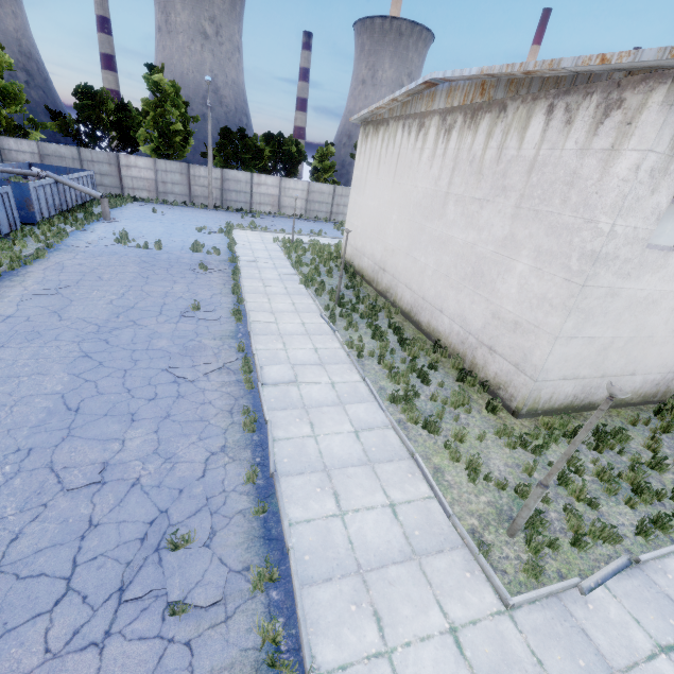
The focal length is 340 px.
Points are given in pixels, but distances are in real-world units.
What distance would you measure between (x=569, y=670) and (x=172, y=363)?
9795 mm

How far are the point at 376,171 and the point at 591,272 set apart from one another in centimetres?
1299

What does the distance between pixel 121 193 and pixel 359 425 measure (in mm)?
33903

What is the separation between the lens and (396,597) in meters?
5.05

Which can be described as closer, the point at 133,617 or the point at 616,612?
the point at 133,617

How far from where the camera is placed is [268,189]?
115 feet

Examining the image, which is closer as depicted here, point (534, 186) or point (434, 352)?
point (534, 186)

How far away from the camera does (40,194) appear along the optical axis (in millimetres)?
19715

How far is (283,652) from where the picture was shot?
4.11 m

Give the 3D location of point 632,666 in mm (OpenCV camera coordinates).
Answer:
(4101, 4575, 4723)

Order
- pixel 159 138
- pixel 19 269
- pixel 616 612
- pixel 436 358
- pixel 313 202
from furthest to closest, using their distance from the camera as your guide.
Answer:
1. pixel 313 202
2. pixel 159 138
3. pixel 19 269
4. pixel 436 358
5. pixel 616 612

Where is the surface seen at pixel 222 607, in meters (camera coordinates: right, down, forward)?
(-1.56, 3.68, 4.61)

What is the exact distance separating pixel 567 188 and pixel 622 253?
195cm

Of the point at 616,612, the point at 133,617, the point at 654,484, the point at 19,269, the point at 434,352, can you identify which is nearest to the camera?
the point at 133,617

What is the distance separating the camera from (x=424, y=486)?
6.96 m

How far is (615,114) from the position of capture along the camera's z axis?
281 inches

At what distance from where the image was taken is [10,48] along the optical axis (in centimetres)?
7659

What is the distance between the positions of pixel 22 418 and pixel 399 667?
8.14 metres

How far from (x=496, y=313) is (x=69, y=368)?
38.6 ft

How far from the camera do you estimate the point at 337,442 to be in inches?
304

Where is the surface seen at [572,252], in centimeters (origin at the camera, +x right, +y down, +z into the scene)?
(554, -200, 800)

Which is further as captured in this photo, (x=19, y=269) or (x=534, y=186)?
(x=19, y=269)

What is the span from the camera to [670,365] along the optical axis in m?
10.6
